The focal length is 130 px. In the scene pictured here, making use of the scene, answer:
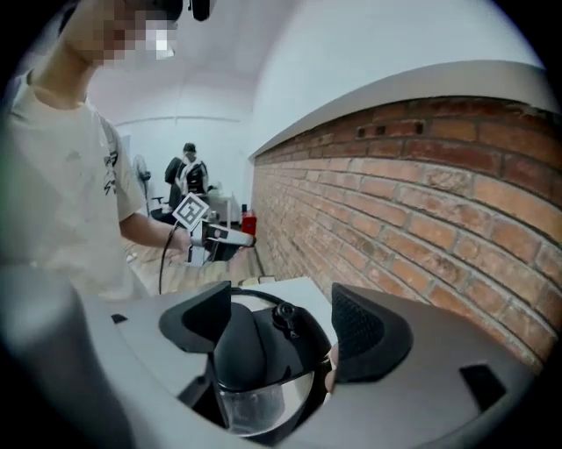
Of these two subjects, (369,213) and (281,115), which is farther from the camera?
(281,115)

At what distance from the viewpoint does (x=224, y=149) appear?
2.405 m

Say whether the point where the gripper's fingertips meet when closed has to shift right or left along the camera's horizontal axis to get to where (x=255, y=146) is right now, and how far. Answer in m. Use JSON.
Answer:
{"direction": "left", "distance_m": 0.300}

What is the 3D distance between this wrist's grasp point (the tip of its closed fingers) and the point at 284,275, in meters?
0.914

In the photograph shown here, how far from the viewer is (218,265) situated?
1.637 metres

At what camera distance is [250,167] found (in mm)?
2663

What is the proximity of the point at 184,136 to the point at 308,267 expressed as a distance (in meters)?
3.166

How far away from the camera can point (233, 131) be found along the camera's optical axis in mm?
2317

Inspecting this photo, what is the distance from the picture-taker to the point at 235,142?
2.419 metres

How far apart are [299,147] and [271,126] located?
1.000 ft

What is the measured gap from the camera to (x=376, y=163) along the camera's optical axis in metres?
0.331

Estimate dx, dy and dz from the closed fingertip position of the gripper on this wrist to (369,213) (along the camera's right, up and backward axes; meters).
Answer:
(0.275, 0.075, -0.253)

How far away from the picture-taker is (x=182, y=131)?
6.574 feet

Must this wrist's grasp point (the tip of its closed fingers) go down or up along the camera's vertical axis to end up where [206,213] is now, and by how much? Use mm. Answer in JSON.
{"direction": "up", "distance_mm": 69}

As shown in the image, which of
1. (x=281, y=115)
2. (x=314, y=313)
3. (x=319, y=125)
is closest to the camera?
(x=314, y=313)

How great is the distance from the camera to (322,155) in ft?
1.886

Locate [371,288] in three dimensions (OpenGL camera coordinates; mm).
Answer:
(269, -200, -324)

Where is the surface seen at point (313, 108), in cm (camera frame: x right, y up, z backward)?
(11.5, 40.5, -38.7)

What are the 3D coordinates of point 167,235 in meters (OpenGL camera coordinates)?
(-0.279, -0.037, -0.267)

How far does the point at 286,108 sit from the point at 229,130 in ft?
7.664

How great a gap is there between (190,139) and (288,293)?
313.0cm

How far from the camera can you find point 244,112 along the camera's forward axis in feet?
7.329

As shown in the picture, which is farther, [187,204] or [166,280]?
[166,280]

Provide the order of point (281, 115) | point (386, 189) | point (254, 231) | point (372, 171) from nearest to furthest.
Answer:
1. point (386, 189)
2. point (372, 171)
3. point (281, 115)
4. point (254, 231)

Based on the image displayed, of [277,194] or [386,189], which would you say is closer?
[386,189]

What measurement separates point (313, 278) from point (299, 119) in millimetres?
726

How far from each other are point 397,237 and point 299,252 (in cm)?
53.8
